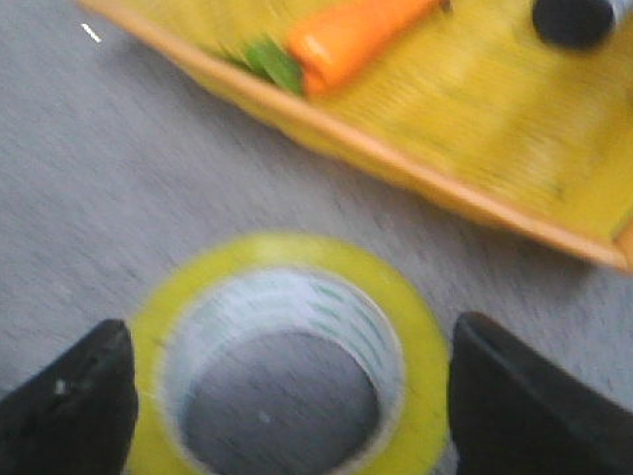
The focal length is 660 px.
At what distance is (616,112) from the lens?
35.0 centimetres

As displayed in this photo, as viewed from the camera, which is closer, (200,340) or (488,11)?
(200,340)

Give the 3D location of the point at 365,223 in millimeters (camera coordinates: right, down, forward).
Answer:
(23, -7, 313)

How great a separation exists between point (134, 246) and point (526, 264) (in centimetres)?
18.0

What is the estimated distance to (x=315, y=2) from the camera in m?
0.408

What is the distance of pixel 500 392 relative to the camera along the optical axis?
9.6 cm

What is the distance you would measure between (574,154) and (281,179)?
0.481ft

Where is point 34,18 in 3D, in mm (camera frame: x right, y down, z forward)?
(-177, -138, 403)

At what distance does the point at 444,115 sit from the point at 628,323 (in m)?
0.135

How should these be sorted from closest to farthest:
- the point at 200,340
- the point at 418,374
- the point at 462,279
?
the point at 418,374, the point at 200,340, the point at 462,279

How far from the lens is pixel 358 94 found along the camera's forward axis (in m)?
0.358

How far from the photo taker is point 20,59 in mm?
379

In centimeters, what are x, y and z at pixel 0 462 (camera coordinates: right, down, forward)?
(-3.1, 2.2, 6.5)

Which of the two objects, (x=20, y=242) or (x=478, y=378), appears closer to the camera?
(x=478, y=378)

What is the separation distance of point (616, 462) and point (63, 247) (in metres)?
0.276

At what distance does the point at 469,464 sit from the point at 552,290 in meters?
0.204

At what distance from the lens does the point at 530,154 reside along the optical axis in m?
0.334

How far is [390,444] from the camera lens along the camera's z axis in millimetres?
206

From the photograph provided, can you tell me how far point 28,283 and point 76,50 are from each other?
0.163m

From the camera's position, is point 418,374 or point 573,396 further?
point 418,374

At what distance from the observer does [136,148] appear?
33.8 cm

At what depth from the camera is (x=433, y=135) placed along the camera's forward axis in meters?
0.340

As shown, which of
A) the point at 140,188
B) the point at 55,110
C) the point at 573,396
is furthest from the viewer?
the point at 55,110
